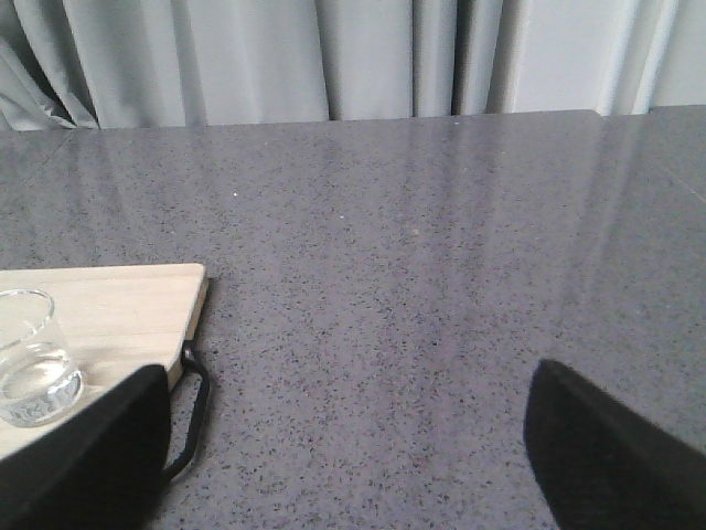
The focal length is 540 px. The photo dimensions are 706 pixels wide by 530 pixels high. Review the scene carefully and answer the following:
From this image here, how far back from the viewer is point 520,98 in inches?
28.08

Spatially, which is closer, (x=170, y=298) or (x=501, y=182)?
(x=170, y=298)

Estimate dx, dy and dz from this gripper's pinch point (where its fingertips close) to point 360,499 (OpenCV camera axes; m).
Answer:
(0.001, 0.094, 0.160)

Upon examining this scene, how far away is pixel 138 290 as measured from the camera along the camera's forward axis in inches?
15.40

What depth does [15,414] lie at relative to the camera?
295mm

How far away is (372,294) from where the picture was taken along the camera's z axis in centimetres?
41.3

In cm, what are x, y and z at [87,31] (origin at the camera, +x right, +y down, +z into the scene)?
(-30.8, -25.3, 62.3)

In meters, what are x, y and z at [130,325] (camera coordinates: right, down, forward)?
(-0.151, 0.048, 0.362)

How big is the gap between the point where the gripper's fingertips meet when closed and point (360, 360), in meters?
0.243

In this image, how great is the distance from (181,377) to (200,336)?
38 millimetres

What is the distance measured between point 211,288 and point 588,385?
1.171 ft

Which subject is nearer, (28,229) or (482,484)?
(482,484)

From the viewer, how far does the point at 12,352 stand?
0.880 feet

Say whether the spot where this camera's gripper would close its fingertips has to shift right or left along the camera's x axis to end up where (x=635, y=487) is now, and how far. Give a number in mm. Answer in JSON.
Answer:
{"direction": "right", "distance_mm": 38}

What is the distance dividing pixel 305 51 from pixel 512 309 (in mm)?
429

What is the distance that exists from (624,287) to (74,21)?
62.8cm

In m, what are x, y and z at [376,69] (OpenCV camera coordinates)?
(0.024, -0.231, 0.681)

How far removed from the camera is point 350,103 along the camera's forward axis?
0.710 m

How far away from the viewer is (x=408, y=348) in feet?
1.196

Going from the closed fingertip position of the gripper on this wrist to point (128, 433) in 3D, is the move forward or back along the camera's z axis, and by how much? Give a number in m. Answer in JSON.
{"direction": "back", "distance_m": 0.023}

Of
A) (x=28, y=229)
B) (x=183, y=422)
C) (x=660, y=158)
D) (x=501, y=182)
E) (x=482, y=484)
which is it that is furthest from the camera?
(x=660, y=158)

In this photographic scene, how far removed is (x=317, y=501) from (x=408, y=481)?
49mm

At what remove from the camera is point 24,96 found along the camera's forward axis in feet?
2.172

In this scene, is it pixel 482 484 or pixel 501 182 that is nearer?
pixel 482 484

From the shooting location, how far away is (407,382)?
0.340 m

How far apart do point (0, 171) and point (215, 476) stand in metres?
0.485

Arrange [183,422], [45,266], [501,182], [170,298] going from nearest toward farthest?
1. [183,422]
2. [170,298]
3. [45,266]
4. [501,182]
